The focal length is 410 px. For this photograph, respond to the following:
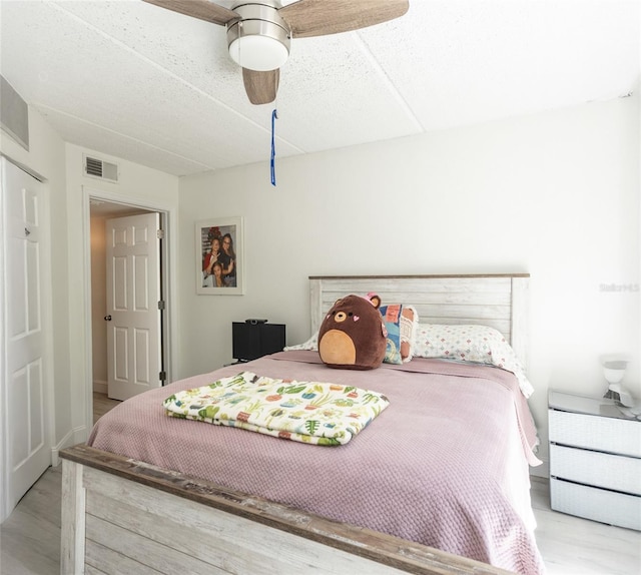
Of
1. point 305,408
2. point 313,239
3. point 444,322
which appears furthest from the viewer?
point 313,239

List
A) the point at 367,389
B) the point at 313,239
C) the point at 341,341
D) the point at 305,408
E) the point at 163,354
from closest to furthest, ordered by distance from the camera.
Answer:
the point at 305,408
the point at 367,389
the point at 341,341
the point at 313,239
the point at 163,354

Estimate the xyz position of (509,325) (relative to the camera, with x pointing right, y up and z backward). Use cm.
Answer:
(122, -24, -265)

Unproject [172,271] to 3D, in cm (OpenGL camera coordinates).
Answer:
(-149, 16, -414)

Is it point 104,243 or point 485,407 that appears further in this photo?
point 104,243

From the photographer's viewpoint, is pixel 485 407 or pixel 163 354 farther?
pixel 163 354

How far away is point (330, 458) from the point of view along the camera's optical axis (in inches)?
47.6

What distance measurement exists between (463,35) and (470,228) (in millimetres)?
1326

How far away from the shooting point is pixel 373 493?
3.65 ft

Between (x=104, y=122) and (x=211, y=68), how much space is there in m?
1.14

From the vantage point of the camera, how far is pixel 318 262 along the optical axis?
343 cm

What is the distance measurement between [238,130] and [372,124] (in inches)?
37.1

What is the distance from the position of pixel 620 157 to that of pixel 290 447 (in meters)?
2.51

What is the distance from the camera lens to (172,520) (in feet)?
4.41

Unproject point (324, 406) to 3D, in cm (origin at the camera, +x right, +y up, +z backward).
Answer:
(1, -44, -151)

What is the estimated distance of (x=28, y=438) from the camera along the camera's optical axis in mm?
2535

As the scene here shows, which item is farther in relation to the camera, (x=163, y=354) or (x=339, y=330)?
(x=163, y=354)

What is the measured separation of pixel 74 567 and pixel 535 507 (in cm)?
230

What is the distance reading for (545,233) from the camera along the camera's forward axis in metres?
2.61

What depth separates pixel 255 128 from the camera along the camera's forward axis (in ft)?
9.45

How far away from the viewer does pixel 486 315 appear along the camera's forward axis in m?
2.71

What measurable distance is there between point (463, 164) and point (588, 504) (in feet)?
7.10

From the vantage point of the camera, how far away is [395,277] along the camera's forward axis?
119 inches
